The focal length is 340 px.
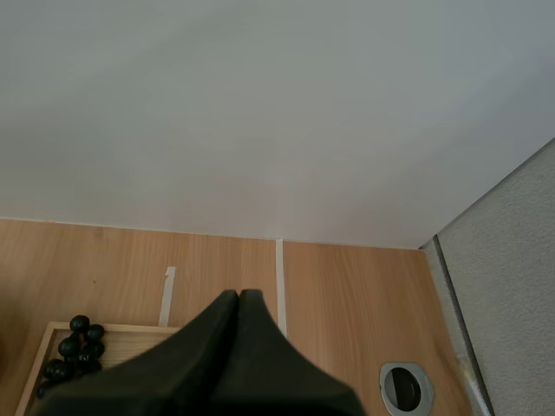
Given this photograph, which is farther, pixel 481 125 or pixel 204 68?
pixel 481 125

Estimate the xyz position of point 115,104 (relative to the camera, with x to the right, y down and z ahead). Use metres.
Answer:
(-0.156, -0.102, 0.317)

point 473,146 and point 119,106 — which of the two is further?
point 473,146

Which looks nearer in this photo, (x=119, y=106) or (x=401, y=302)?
(x=119, y=106)

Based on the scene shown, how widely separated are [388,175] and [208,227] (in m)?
0.278

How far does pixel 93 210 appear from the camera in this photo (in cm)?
47.5

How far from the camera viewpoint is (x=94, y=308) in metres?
0.446

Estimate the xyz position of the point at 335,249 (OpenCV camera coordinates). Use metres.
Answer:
(0.095, 0.065, 0.576)

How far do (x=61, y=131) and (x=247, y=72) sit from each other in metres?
0.209

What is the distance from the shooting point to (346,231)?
1.806 feet

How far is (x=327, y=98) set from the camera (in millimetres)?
319

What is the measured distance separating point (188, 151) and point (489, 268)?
431 millimetres

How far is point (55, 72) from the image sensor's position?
286mm

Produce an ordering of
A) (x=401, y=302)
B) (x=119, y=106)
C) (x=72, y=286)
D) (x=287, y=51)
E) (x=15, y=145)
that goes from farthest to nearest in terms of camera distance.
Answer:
1. (x=401, y=302)
2. (x=72, y=286)
3. (x=15, y=145)
4. (x=119, y=106)
5. (x=287, y=51)

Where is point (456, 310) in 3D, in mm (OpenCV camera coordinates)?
(279, 157, 527)

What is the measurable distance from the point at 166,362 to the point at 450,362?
0.565 meters

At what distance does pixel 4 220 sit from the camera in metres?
0.484

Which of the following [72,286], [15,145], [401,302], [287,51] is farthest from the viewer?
[401,302]

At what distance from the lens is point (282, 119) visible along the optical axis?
34.0 centimetres

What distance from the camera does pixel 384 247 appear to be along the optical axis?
600 mm

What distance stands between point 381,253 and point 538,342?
0.249m

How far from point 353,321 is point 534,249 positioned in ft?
0.839

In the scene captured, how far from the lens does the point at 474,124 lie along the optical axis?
35.3 centimetres
